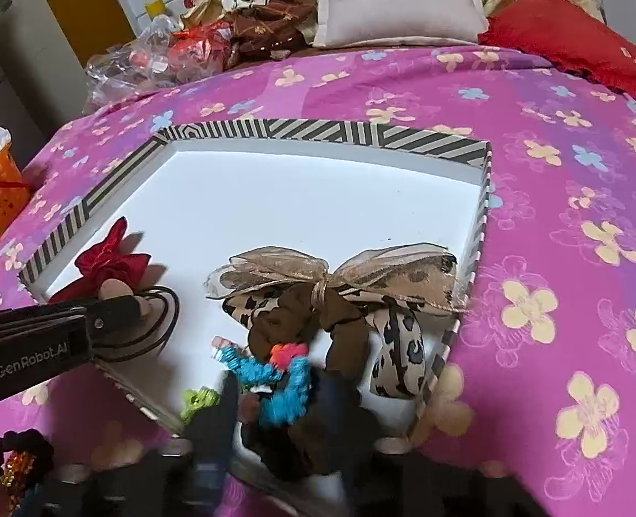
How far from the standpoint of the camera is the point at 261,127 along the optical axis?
0.932 feet

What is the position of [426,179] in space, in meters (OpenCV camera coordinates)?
(0.079, -0.058, 0.237)

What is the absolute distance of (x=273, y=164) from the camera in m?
0.289

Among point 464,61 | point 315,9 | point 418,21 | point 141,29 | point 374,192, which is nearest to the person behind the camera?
point 374,192

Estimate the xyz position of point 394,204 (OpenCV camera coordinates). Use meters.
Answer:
(0.052, -0.037, 0.227)

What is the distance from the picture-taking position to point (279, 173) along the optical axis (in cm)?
27.7

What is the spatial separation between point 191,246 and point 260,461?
0.164 m

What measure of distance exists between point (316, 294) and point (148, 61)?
946 mm

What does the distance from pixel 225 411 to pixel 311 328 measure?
0.229ft

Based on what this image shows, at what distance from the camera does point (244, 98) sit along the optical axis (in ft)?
1.477

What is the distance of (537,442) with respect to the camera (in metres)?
0.113

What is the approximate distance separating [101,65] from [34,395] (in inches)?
33.58

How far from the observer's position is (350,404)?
0.093m

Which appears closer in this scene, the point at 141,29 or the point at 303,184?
the point at 303,184

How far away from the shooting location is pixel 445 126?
29.5 centimetres

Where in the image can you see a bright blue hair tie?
(273, 378)

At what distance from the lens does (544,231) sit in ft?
0.625

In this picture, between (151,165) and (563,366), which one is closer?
(563,366)
